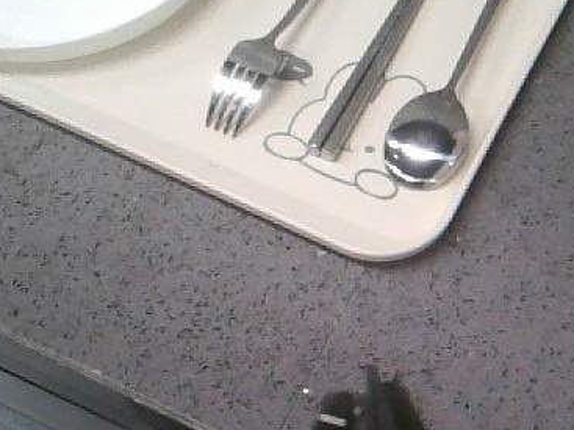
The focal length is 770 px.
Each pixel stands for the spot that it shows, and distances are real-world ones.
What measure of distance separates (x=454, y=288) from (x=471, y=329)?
0.019m

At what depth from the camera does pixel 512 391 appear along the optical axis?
0.291m

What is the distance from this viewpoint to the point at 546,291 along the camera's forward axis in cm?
31.2

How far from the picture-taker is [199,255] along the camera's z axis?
0.336 metres

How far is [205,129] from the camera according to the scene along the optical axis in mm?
370

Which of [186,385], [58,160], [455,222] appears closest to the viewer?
[186,385]

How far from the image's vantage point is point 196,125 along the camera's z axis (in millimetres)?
371

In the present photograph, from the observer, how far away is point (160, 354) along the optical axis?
0.313 meters

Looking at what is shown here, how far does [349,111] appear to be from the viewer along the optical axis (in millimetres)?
367

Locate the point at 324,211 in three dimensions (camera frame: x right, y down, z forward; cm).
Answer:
(1.7, -0.1, 34.1)

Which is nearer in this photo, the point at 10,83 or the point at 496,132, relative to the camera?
the point at 496,132

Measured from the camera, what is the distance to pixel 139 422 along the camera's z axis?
1.109 ft

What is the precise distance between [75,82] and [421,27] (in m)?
0.174

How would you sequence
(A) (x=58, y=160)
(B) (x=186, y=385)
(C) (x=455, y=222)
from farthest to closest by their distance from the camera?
1. (A) (x=58, y=160)
2. (C) (x=455, y=222)
3. (B) (x=186, y=385)

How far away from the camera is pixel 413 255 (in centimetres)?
32.8

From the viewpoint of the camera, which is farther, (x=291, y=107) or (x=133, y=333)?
(x=291, y=107)

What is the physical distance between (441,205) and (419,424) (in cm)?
24.4

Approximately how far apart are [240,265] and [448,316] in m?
0.091

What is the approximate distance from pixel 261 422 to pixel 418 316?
0.249 ft

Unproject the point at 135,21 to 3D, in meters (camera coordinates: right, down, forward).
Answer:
(-0.072, -0.092, 0.380)

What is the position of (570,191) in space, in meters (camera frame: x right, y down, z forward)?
(0.127, -0.011, 0.337)

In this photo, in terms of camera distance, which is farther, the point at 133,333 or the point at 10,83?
the point at 10,83

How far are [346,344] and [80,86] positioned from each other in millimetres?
186
